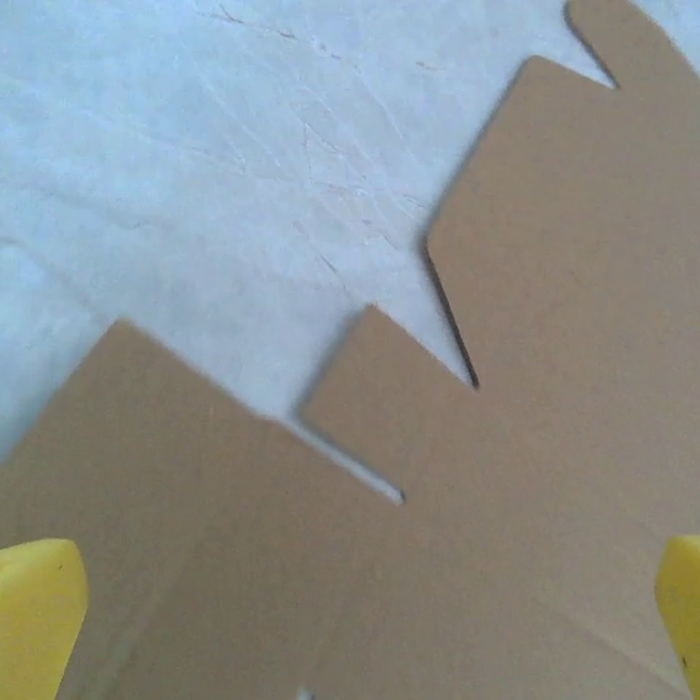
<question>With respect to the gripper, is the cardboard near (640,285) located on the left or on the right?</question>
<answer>Right.</answer>
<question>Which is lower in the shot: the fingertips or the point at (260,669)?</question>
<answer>The point at (260,669).</answer>
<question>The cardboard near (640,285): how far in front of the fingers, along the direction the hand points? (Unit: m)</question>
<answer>About 0.131 metres.</answer>
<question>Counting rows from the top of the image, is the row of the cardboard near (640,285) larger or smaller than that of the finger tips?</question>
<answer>Smaller.</answer>
